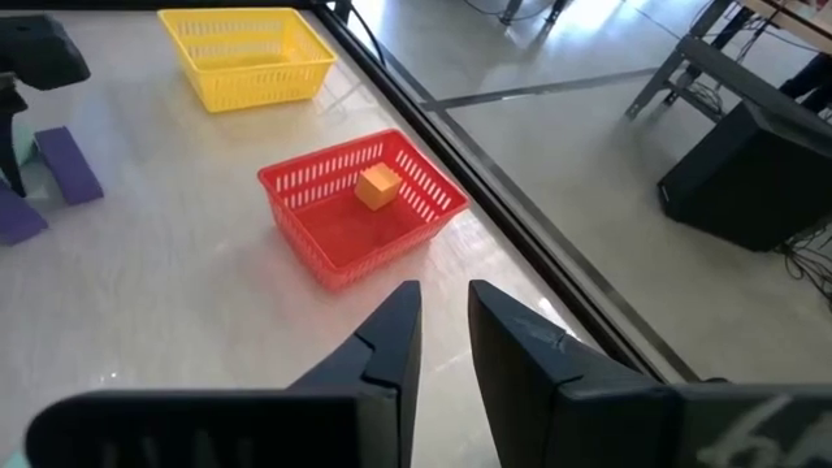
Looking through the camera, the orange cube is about 397 millimetres away.
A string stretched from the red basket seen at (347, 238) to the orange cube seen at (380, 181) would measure 62 millimetres.
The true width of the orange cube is 40 millimetres.
